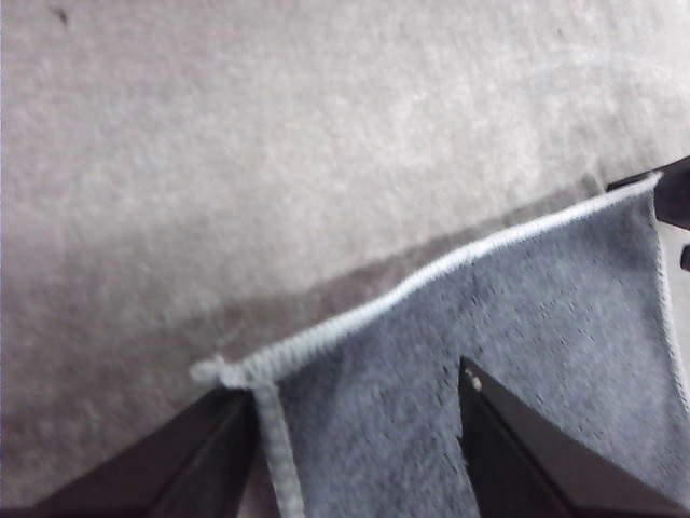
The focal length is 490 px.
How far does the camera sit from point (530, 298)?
199mm

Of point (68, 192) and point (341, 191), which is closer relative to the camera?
point (68, 192)

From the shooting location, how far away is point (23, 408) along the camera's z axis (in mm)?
97

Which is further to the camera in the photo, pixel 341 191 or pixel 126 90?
pixel 341 191

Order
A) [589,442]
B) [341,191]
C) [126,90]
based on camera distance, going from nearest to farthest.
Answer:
[126,90] < [341,191] < [589,442]

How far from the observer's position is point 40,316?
101 mm

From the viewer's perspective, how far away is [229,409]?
0.317 ft

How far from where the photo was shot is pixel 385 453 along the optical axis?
0.480 ft

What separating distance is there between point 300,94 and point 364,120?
0.024 metres

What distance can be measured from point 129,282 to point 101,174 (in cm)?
2.5

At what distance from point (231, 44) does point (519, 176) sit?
12.8cm

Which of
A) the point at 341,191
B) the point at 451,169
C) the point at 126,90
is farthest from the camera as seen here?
the point at 451,169

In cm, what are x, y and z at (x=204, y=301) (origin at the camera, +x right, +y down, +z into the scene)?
(-3.8, 1.1, 12.2)

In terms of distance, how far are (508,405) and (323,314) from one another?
59 mm

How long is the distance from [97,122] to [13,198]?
25 millimetres

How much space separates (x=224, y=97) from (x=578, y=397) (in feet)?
0.591

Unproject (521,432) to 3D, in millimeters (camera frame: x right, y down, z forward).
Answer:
(29, 31, 89)

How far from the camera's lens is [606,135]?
0.849 ft

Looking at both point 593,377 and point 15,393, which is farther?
point 593,377

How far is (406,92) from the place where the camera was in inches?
6.91

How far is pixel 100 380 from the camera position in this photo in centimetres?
10.6

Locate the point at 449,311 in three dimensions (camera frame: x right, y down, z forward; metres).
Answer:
(0.031, 0.019, 0.171)

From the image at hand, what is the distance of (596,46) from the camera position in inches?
10.58
